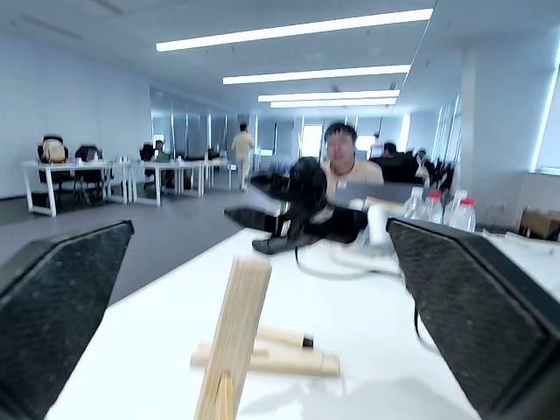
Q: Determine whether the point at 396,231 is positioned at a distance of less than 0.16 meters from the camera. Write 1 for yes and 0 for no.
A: 1
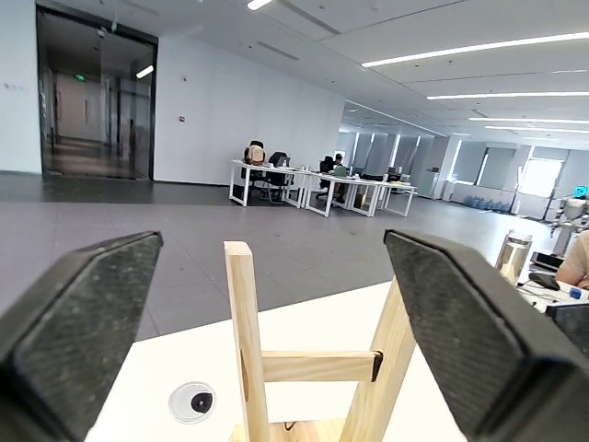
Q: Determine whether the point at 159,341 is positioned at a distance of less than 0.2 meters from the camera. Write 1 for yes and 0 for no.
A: 0
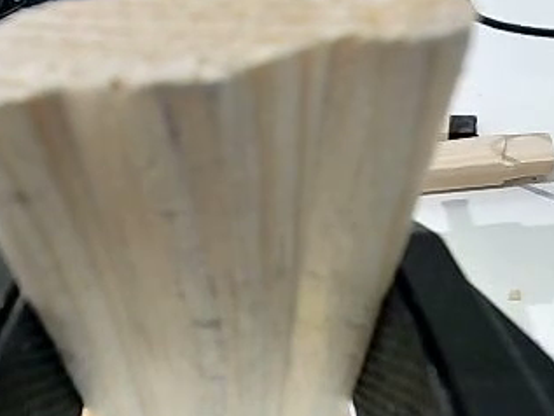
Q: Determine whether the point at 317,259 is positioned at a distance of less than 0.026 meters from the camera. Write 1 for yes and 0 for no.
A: 0
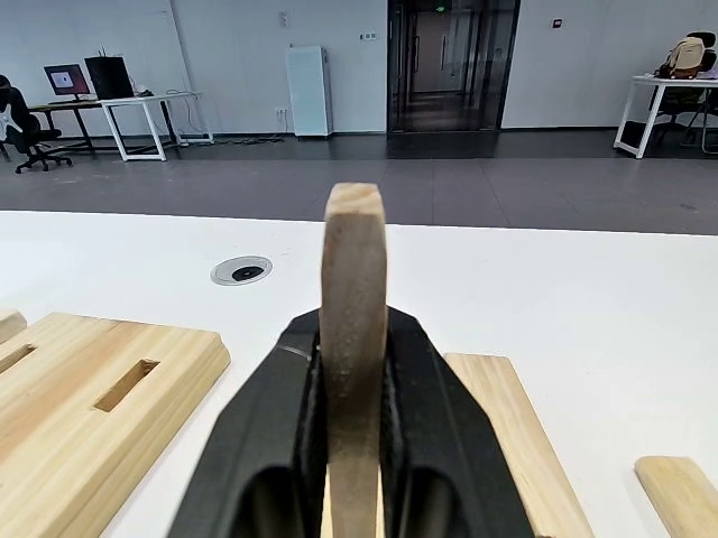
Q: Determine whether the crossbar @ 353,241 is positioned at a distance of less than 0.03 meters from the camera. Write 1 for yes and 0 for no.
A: 0
